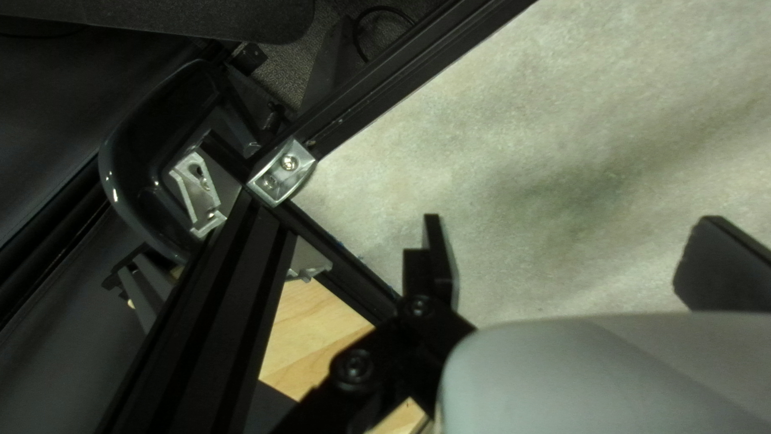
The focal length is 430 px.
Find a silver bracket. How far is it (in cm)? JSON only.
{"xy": [285, 168], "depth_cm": 22.6}
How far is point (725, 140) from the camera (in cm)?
22.5
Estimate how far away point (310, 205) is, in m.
0.248
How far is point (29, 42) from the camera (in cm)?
63.6
